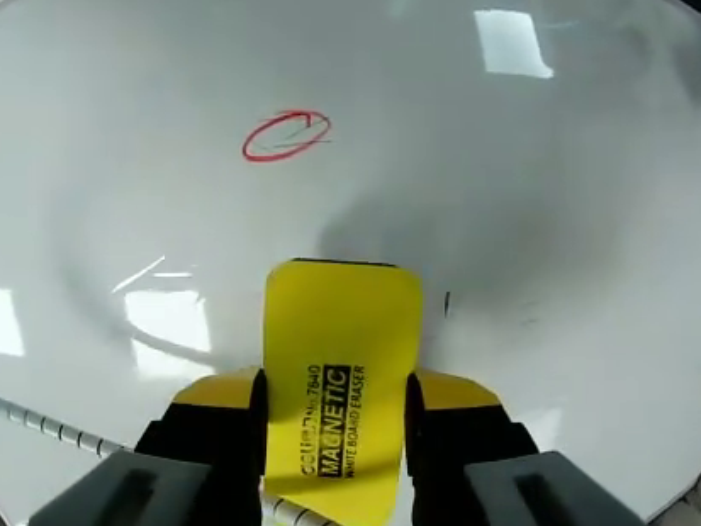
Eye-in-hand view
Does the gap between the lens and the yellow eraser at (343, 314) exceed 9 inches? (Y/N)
N.

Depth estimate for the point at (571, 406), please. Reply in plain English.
It's roughly 7.3 inches from the lens.

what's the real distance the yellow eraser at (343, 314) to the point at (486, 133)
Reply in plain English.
Roughly 4.7 inches.

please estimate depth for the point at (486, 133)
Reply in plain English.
Somewhere near 6.3 inches.

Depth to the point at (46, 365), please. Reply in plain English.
The depth is 6.2 inches.

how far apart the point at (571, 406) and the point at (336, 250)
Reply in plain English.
I'd say 7.1 inches.

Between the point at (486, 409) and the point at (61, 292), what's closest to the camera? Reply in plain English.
The point at (486, 409) is the nearer one.

